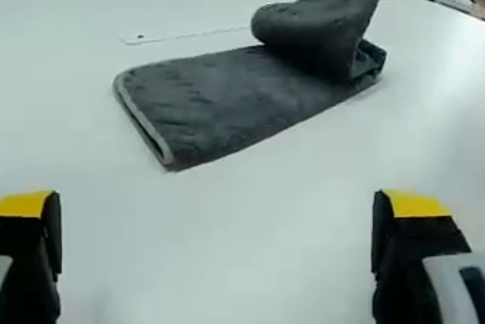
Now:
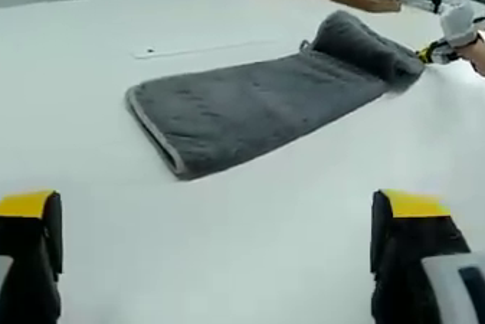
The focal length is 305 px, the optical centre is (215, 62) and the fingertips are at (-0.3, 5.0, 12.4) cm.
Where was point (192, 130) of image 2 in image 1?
[181, 117]
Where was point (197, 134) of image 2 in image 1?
[187, 121]
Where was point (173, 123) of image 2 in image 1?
[162, 110]
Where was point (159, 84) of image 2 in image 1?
[148, 70]
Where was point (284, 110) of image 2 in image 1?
[278, 95]
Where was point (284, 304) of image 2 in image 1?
[279, 306]
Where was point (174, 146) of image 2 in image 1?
[163, 135]
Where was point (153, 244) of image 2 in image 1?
[142, 240]
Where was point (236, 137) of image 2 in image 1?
[228, 124]
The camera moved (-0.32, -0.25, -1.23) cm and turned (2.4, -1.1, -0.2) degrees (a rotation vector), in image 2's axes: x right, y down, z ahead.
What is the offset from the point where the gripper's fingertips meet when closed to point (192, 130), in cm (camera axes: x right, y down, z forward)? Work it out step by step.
Same point in image 1: (181, 117)
Lens distortion: small
Corrected for the turn = (181, 117) rotated by (-2.4, 1.1, 0.2) degrees = (186, 130)
Disparity in x = 186 - 192 = -6 px, too small to triangulate
Estimated depth ≈ 28.9 cm
Right of the camera ≈ -2.2 cm
Down from the camera ≈ 6.6 cm
From the fingertips = (right, down, depth) - fingertips = (-2.2, 6.6, 28.9) - (-0.3, 5.0, 12.4) = (-1.9, 1.6, 16.5) cm
Would closing now pinch that exact spot? no
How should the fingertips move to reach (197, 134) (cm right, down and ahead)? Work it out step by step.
Same point in image 1: (187, 121)
Lens distortion: small
Corrected for the turn = (187, 121) rotated by (-2.4, 1.1, 0.2) degrees = (192, 134)
Disparity in x = 192 - 197 = -5 px, too small to triangulate
Estimated depth ≈ 28.4 cm
Right of the camera = (x - centre x) × depth / focal length = (197 - 215) × 28.4 / 305 = -1.7 cm
Down from the camera = (y - centre y) × depth / focal length = (134 - 62) × 28.4 / 305 = 6.7 cm
From the fingertips = (right, down, depth) - fingertips = (-1.7, 6.7, 28.4) - (-0.3, 5.0, 12.4) = (-1.4, 1.7, 16.0) cm
Would closing now pinch that exact spot? no
